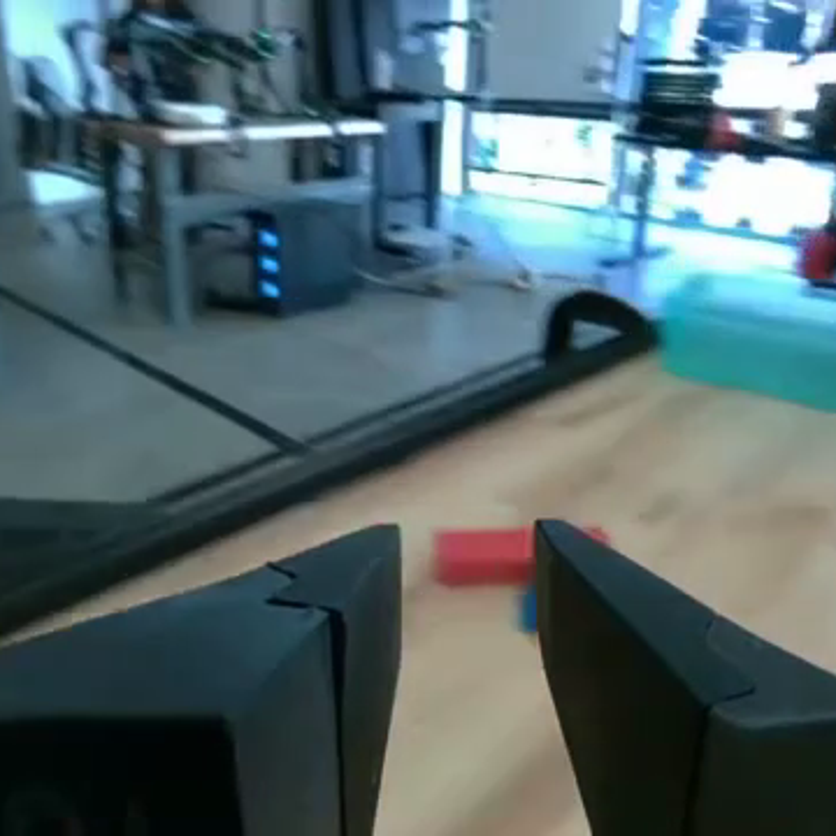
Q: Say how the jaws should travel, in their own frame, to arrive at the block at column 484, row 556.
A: 3.4 centimetres right / 13.6 centimetres down / 23.9 centimetres forward
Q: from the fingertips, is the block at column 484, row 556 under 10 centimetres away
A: no
